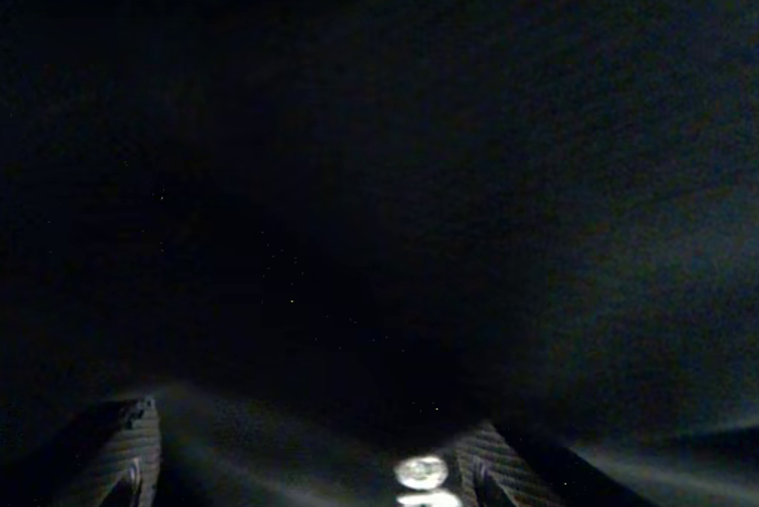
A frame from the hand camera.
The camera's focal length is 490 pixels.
| shift to point the jaws at the small white round logo located at (420, 471) | Right by 25 millimetres, then down by 21 millimetres |
